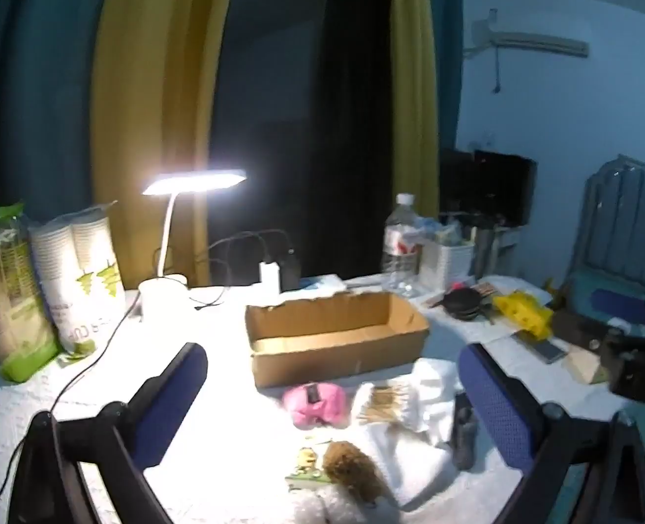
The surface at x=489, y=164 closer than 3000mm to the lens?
Yes
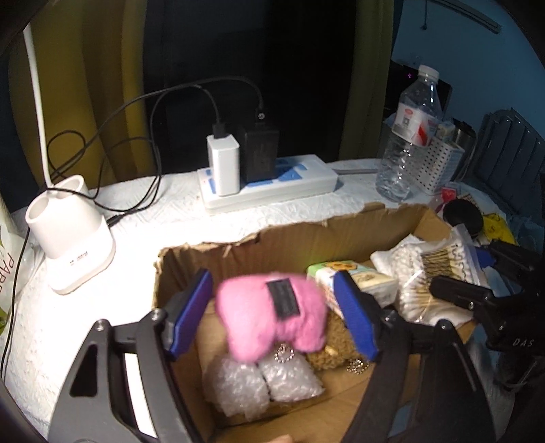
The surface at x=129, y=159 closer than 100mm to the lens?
No
